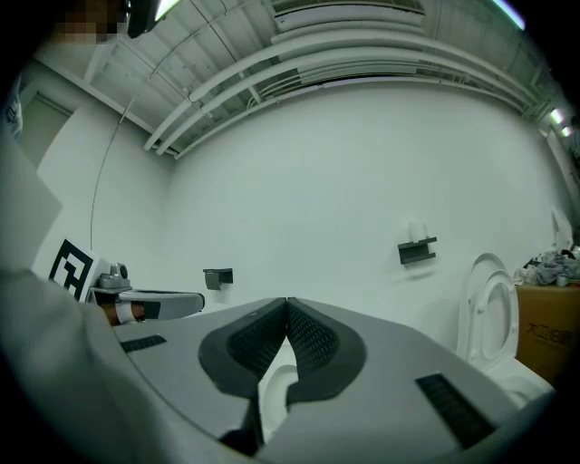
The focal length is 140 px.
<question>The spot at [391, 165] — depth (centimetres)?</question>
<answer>63.4 centimetres.</answer>
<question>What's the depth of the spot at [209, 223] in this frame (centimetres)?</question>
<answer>98.1 centimetres.</answer>
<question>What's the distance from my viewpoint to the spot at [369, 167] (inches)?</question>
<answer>26.6 inches.</answer>
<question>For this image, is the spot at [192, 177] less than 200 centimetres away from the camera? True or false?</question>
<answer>True.</answer>
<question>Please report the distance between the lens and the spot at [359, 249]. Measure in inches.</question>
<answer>24.5 inches.</answer>
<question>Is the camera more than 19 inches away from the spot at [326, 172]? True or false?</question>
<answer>True.</answer>
